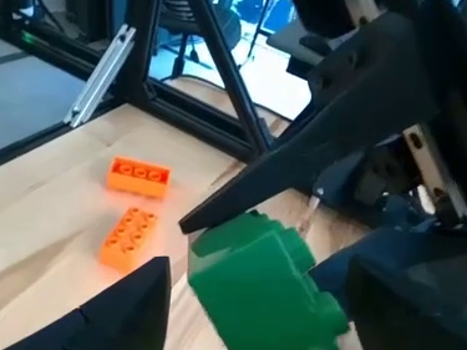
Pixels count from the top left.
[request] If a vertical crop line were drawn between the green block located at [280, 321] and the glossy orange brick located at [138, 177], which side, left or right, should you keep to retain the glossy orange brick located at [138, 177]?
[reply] left
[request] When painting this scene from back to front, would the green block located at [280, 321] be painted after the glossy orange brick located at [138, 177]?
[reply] yes
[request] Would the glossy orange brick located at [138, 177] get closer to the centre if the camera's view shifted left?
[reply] yes
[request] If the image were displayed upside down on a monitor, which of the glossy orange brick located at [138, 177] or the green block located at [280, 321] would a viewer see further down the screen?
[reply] the glossy orange brick
